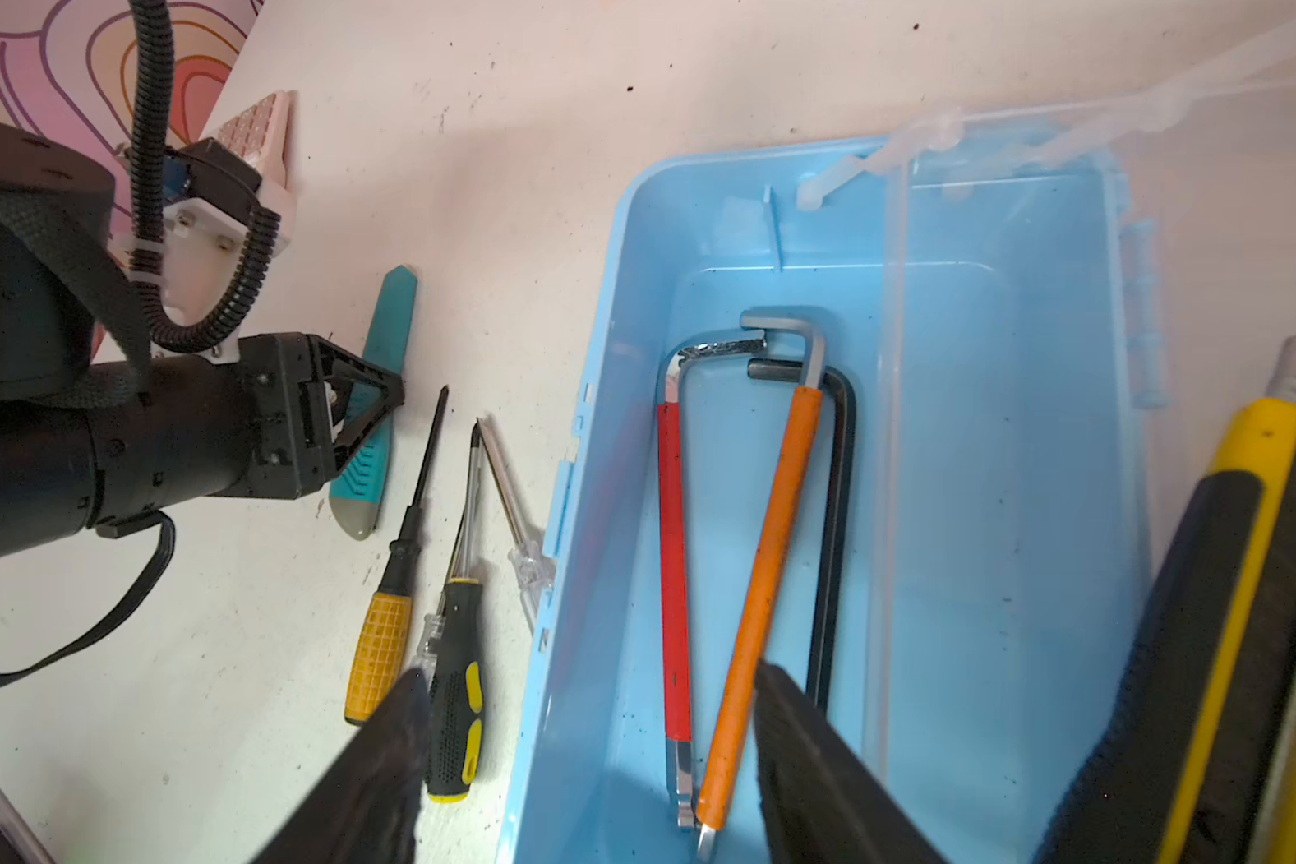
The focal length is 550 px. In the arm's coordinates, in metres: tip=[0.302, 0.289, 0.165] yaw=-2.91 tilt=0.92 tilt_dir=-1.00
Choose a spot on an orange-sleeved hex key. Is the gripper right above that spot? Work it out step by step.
Orange-sleeved hex key: pixel (725, 755)
Spot straight below the gripper: (726, 652)
Error right in the picture ≈ -0.002 m
Error up in the picture ≈ -0.032 m
Picture right, in the arm's axes = (cos(yaw), sin(yaw)) = (cos(-2.91), sin(-2.91)) = (-0.973, -0.230)
Picture up, in the arm's axes = (-sin(yaw), cos(yaw)) = (0.230, -0.973)
Move = error right × picture right + error up × picture up = -0.002 × (-0.973, -0.230) + (-0.032) × (0.230, -0.973) = (-0.005, 0.032) m
Goal = tip + move = (0.302, 0.289) + (-0.005, 0.032) = (0.297, 0.321) m
Distance to move = √((-0.005)² + 0.032²) = 0.032 m
Lined up (within 0.02 m)? 0.032 ≥ 0.02, so no
